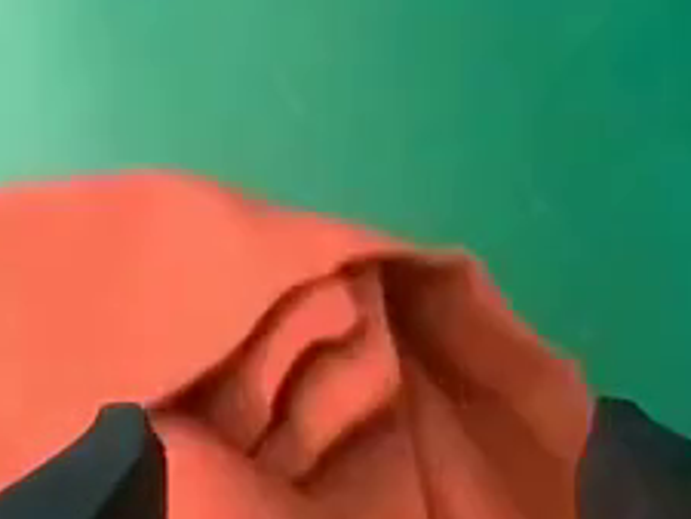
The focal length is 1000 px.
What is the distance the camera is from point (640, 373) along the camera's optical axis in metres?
0.188

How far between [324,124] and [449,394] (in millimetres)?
73

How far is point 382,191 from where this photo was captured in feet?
0.681

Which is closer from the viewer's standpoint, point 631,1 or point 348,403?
point 348,403

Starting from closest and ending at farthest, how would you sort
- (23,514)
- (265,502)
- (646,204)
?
(23,514) → (265,502) → (646,204)

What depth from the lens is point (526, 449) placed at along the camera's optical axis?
16.9 cm

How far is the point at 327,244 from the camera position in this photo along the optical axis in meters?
0.174

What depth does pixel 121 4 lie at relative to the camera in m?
0.234

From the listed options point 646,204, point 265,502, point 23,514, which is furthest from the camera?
point 646,204

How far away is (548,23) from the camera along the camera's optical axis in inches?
8.99

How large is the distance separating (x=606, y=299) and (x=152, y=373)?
8.9 centimetres

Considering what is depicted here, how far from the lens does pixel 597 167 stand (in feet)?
0.688

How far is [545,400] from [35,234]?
0.099 metres

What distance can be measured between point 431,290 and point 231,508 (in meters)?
0.051

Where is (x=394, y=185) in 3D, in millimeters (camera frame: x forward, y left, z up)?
(208, -10, 15)

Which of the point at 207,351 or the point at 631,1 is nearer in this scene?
the point at 207,351

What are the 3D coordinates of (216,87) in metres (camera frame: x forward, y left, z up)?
(0.221, 0.029, 0.038)

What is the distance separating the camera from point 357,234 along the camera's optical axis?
0.175m

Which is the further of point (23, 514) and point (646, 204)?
point (646, 204)

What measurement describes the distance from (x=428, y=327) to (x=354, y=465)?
2.7 centimetres

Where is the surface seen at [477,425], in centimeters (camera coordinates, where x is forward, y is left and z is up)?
(16.9, -2.2, -2.8)

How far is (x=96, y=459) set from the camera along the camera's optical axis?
0.087 meters

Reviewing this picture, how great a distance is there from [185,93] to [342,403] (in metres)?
0.093
